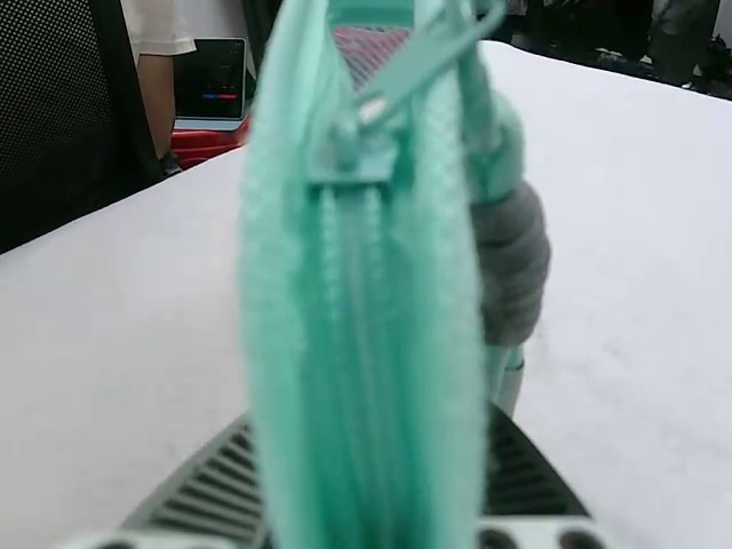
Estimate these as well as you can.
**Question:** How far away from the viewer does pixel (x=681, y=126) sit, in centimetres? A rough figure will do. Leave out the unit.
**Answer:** 45

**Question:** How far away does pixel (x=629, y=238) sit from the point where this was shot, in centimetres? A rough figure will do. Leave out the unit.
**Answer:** 35

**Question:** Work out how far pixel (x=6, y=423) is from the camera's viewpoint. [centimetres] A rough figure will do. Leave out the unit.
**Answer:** 28

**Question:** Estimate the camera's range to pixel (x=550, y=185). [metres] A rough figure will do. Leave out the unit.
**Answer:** 0.40

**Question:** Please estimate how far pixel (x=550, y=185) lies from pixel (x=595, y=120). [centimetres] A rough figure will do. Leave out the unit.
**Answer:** 12

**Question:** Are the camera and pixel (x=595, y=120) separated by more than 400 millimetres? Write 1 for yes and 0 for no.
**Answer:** 1

